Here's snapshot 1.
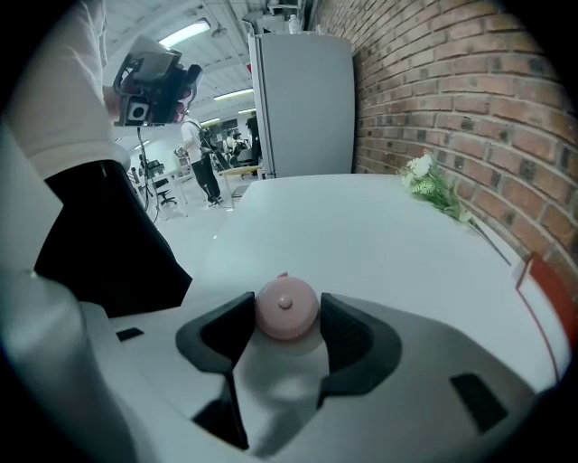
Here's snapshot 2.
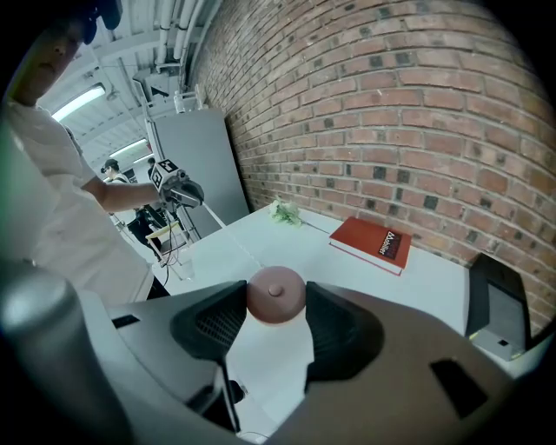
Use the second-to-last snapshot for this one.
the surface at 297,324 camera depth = 8 centimetres
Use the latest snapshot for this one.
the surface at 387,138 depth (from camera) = 29 centimetres
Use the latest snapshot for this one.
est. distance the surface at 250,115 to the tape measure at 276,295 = 96 centimetres
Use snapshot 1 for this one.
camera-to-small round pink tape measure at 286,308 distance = 9 centimetres
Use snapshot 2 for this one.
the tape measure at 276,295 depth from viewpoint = 9 centimetres
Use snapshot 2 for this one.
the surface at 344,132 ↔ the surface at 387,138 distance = 15 centimetres
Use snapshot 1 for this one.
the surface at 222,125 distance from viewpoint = 354 centimetres
